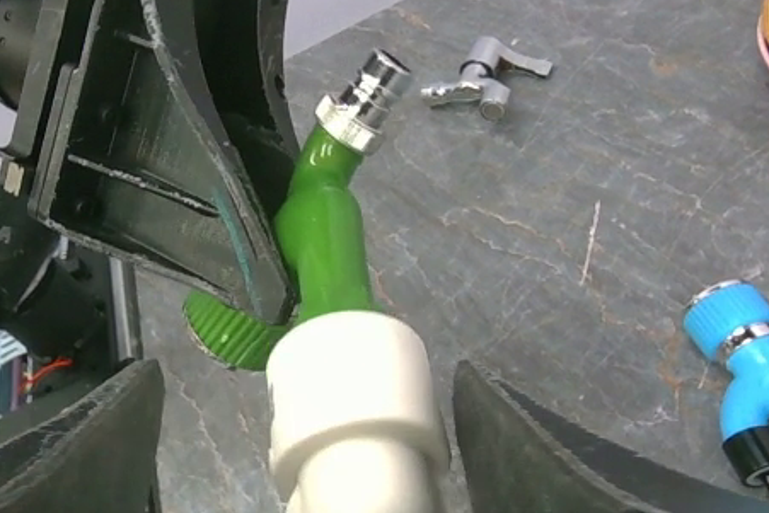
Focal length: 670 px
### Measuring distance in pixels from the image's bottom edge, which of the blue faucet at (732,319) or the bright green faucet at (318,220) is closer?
the blue faucet

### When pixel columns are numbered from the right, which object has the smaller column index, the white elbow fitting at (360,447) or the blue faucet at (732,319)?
the blue faucet

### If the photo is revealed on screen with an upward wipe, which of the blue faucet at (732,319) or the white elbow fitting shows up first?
the white elbow fitting

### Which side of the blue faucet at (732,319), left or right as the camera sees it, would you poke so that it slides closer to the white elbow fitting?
right

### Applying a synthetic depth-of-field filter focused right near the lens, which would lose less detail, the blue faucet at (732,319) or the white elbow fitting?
the white elbow fitting

